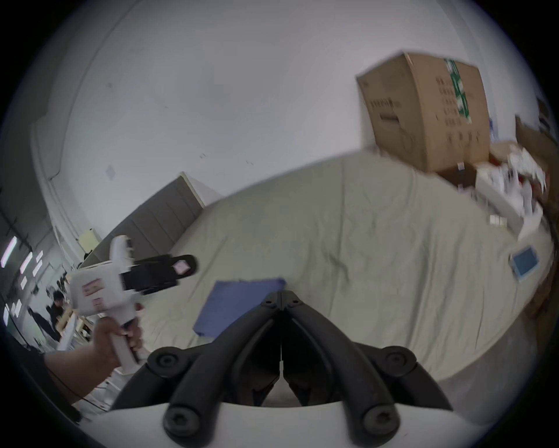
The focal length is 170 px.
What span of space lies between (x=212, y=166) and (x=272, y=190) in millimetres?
613

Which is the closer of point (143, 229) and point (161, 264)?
point (161, 264)

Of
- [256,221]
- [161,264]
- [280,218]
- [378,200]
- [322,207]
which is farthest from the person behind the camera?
[256,221]

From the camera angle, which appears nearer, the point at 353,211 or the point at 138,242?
the point at 353,211

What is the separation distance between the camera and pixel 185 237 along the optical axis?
3.248ft

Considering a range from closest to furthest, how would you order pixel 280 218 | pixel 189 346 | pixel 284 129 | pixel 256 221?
pixel 189 346
pixel 280 218
pixel 256 221
pixel 284 129

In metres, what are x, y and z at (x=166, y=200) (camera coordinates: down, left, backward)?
(-0.174, 0.824, -1.021)

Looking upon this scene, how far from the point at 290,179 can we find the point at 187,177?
93.9 centimetres

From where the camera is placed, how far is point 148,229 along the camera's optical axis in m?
0.833

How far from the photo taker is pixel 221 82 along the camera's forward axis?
818 mm

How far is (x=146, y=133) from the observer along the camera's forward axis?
1040 mm

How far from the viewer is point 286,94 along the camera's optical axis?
0.859 metres

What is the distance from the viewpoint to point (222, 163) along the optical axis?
3.903 feet

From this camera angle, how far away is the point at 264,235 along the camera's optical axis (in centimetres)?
61.5

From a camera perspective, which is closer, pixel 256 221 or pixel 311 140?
pixel 256 221

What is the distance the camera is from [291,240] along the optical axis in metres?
0.525

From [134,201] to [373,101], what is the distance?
99.81 inches

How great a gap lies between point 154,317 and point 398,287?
792 millimetres

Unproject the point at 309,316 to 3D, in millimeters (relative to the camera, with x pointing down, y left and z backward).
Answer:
(47, -15, -74)

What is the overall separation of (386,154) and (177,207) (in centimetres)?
147.0

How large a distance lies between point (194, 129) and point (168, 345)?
1.340 metres

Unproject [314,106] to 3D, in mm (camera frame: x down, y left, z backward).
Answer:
(-768, -226, -887)

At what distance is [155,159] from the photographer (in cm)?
119.3
